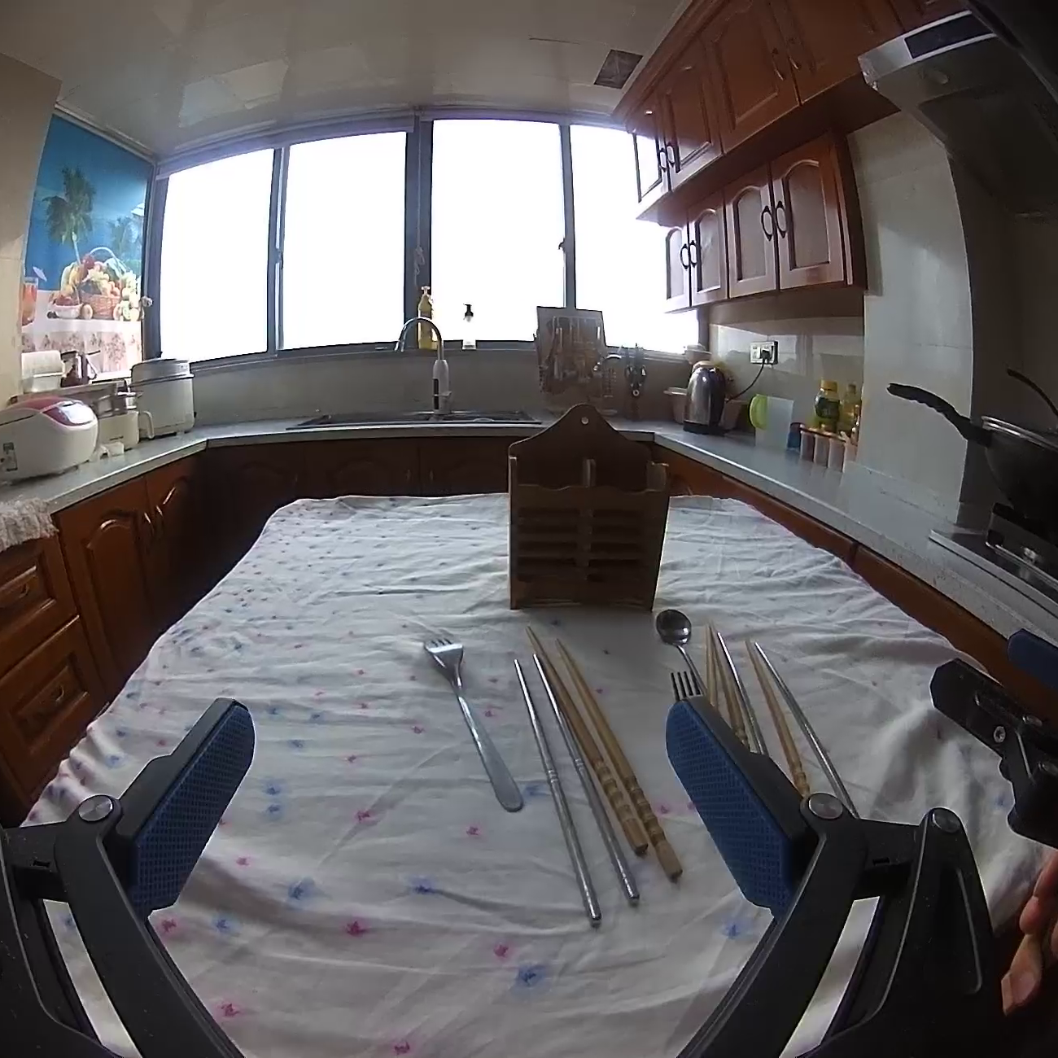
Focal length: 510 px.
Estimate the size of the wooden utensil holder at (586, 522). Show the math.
Physical size ≈ 19.7 cm
Opposite edges: (588, 404), (588, 606)
Size in the image = 606 − 404 = 202 px
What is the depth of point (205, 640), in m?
0.404
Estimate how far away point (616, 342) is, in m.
2.053
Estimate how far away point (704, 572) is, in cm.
54.2
